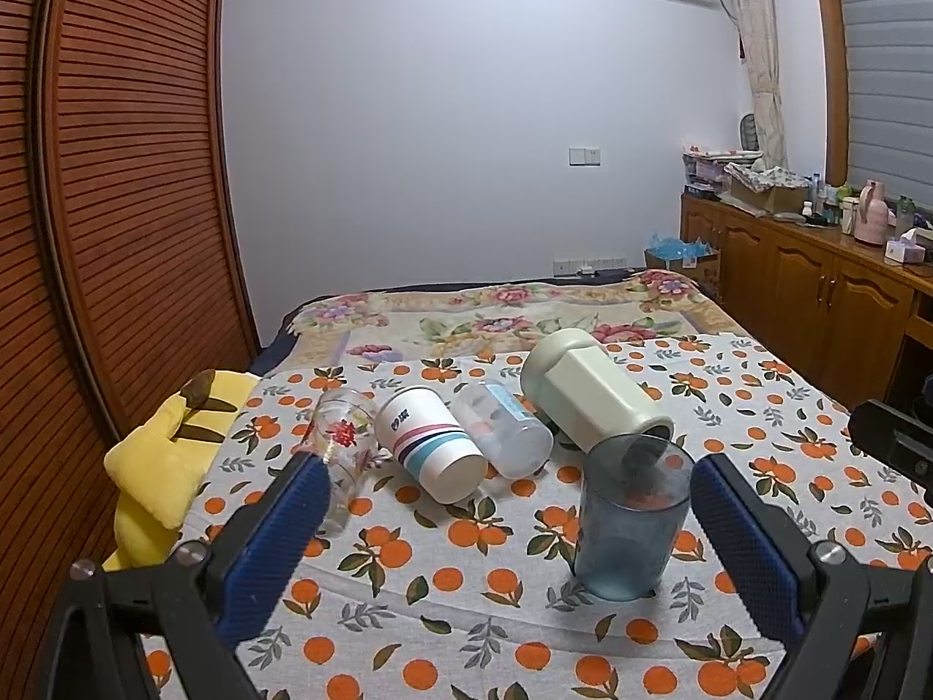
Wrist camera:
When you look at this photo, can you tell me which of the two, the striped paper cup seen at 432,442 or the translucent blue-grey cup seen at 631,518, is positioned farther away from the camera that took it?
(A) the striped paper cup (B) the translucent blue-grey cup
(A) the striped paper cup
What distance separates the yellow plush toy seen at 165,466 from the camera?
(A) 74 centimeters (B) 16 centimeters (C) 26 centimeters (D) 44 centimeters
(D) 44 centimeters
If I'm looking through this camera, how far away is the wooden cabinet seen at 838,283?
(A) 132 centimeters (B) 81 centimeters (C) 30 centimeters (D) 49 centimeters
(A) 132 centimeters
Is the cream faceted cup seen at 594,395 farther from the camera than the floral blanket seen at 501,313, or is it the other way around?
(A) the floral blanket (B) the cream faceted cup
(A) the floral blanket
